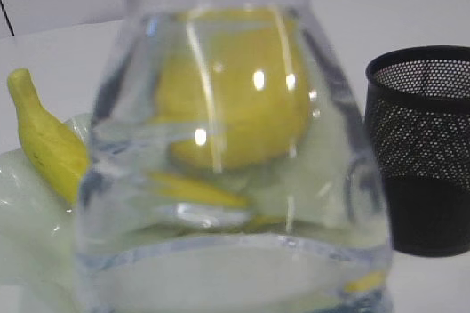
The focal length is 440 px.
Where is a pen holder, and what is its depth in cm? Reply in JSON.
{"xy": [442, 148], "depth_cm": 23.9}
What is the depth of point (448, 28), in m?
0.619
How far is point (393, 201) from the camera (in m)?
0.277
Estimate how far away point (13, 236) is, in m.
0.278
